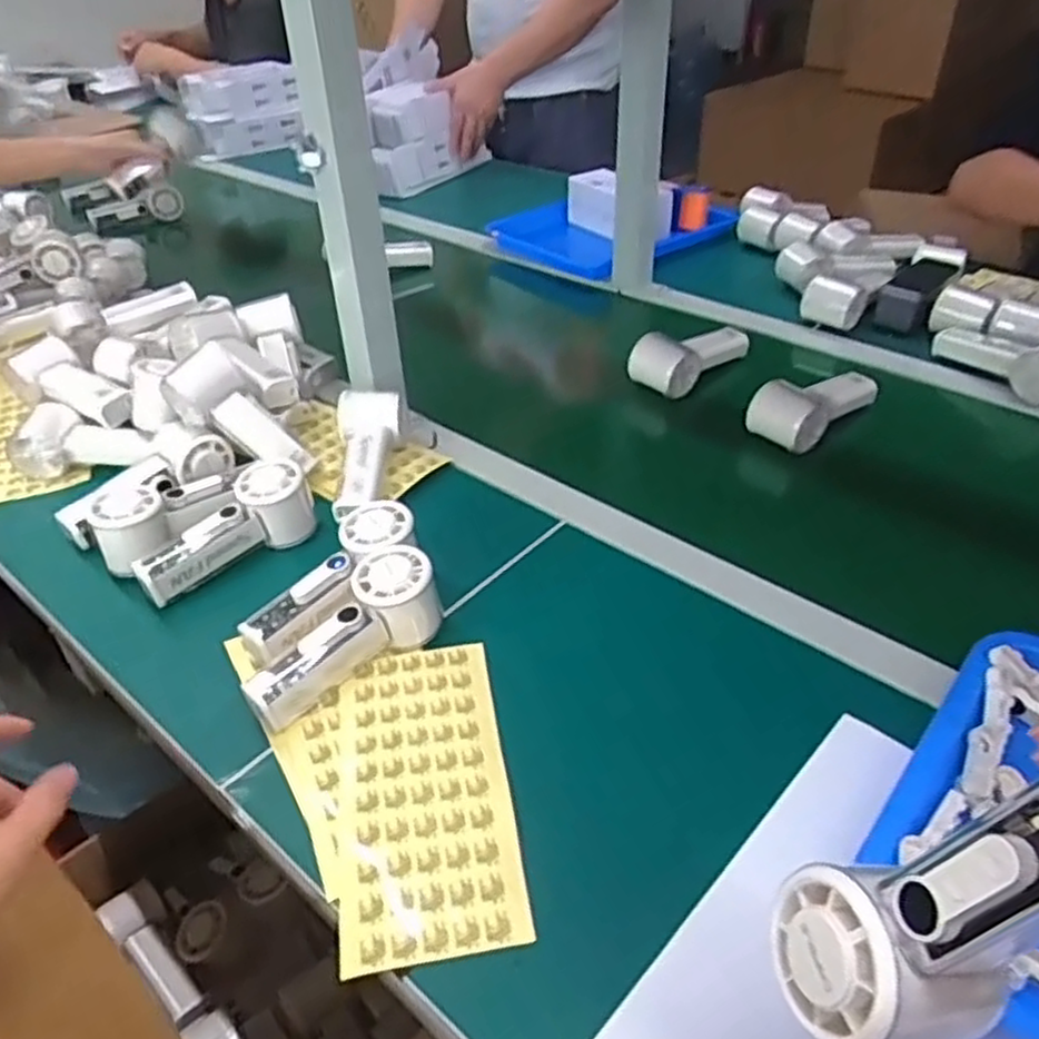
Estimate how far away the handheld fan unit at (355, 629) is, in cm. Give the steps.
Edge pixels: (242, 691), (434, 576)
Real size ≈ 15.9 cm
Apparent size = √((434 - 242)² + (691 - 576)²) = 224 px
Focal length ≈ 820 px
Depth = focal length · real size / apparent size = 820 · 15.9 / 224 = 58.2 cm
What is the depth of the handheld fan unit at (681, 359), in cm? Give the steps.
Edge pixels: (626, 361), (748, 351)
Real size ≈ 13.6 cm
Apparent size = √((748 - 626)² + (361 - 351)²) = 122 px
Depth = focal length · real size / apparent size = 820 · 13.6 / 122 = 91.4 cm
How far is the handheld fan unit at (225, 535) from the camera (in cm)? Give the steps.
Edge pixels: (133, 570), (310, 489)
Real size ≈ 16.2 cm
Apparent size = √((310 - 133)² + (570 - 489)²) = 195 px
Depth = focal length · real size / apparent size = 820 · 16.2 / 195 = 68.1 cm
